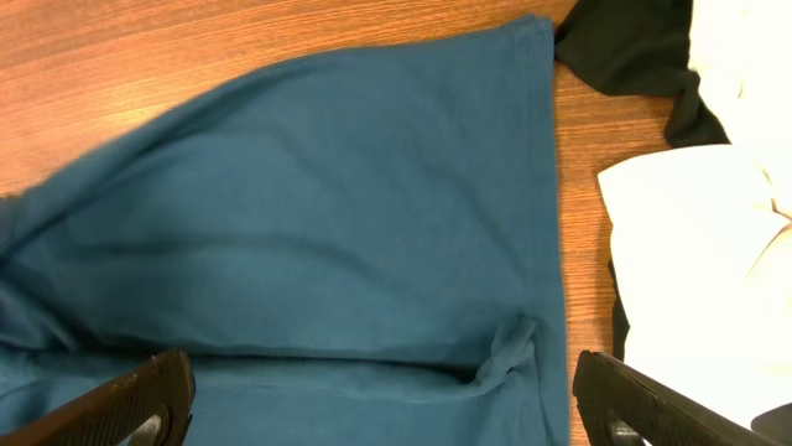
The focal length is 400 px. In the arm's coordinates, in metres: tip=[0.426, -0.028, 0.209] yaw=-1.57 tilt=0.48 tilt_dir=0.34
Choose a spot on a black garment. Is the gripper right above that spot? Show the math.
Black garment: at (623, 37)
Where the gripper would land: (442, 272)
Gap right in the image ≈ 0.124 m
Gap up in the image ≈ 0.164 m
Image right, in the arm's axes = (cos(yaw), sin(yaw)) = (cos(-1.57), sin(-1.57)) = (0.001, -1.000)
Image up, in the arm's axes = (-sin(yaw), cos(yaw)) = (1.000, 0.001)
Move = gap right * image right + gap up * image up = 0.124 * (0.001, -1.000) + 0.164 * (1.000, 0.001) = (0.164, -0.124) m
New position = tip + move = (0.426, -0.028) + (0.164, -0.124) = (0.590, -0.152) m
Distance to move = sqrt(0.164^2 + (-0.124)^2) = 0.206 m
Lined up (within 0.02 m)? 0.206 >= 0.02, so no
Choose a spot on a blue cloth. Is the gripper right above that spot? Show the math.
Blue cloth: at (303, 234)
Where the gripper would land: (442, 272)
Gap right in the image ≈ -0.115 m
Gap up in the image ≈ 0.028 m
Image right, in the arm's axes = (cos(yaw), sin(yaw)) = (cos(-1.57), sin(-1.57)) = (0.001, -1.000)
Image up, in the arm's axes = (-sin(yaw), cos(yaw)) = (1.000, 0.001)
Move = gap right * image right + gap up * image up = -0.115 * (0.001, -1.000) + 0.028 * (1.000, 0.001) = (0.028, 0.115) m
New position = tip + move = (0.426, -0.028) + (0.028, 0.115) = (0.454, 0.087) m
Distance to move = sqrt(0.028^2 + 0.115^2) = 0.118 m
Lined up (within 0.02 m)? 0.118 >= 0.02, so no
